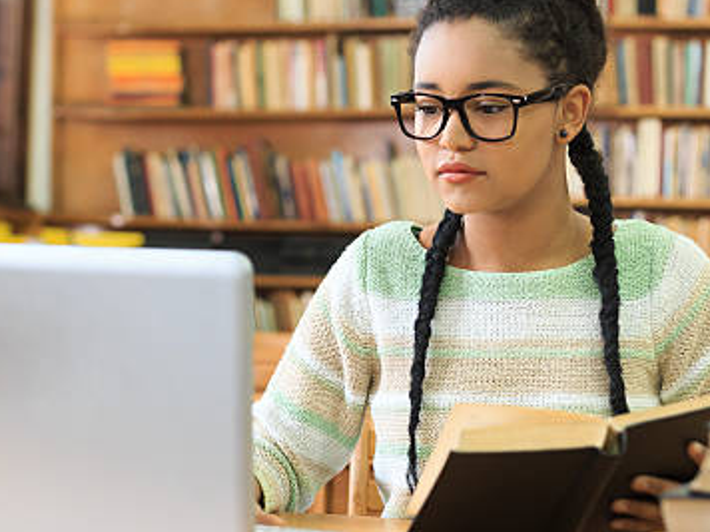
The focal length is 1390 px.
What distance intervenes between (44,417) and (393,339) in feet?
2.01

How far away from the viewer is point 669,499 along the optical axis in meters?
0.86

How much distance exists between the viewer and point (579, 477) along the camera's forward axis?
1048 mm

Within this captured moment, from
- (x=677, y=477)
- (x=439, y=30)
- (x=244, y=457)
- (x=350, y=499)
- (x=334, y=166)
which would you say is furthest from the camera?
(x=334, y=166)

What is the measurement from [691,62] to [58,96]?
2.32 m

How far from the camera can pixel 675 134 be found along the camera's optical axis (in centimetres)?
469

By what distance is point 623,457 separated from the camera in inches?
41.0

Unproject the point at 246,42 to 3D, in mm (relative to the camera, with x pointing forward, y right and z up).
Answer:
(5022, -392, 806)

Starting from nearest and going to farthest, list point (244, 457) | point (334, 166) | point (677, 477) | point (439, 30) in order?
point (244, 457) < point (677, 477) < point (439, 30) < point (334, 166)

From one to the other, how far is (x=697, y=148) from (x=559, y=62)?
336cm

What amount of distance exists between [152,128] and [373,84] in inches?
35.1

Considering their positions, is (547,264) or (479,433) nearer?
(479,433)

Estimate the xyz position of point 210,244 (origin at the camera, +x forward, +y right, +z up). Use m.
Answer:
(4.99, -0.52, 0.08)

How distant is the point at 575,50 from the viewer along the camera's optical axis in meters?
1.49

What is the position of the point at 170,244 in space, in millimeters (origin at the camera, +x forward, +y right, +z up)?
(4929, -652, 78)

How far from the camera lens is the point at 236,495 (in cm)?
91

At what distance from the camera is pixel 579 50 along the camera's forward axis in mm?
1501

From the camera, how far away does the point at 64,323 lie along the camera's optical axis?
942 mm

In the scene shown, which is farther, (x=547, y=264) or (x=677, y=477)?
(x=547, y=264)

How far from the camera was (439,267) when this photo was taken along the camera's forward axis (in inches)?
59.4

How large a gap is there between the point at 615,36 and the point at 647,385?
139 inches

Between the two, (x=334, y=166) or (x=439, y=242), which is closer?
(x=439, y=242)

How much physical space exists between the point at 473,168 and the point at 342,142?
3.71 metres
